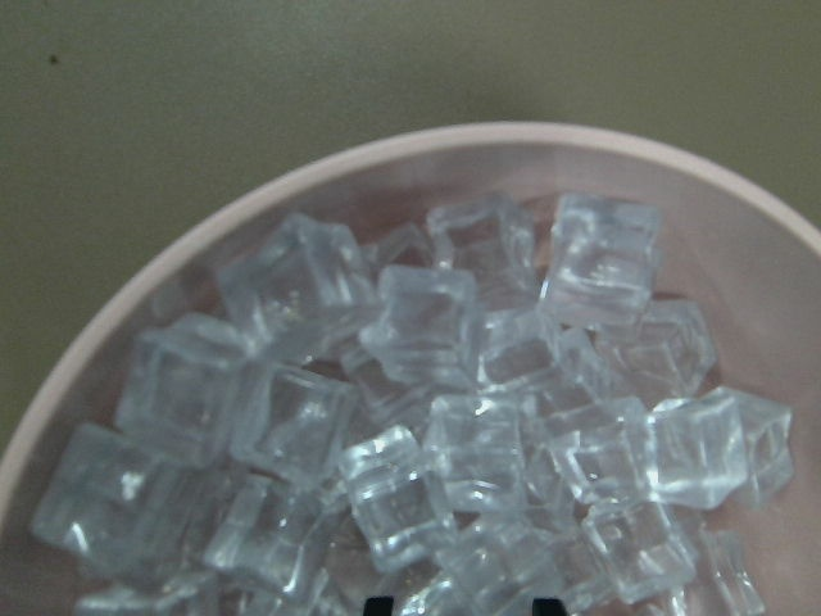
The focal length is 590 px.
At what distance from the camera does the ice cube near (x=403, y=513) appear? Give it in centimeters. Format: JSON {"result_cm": 14.7}
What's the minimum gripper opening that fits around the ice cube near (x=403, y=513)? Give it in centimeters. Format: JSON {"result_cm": 2.3}
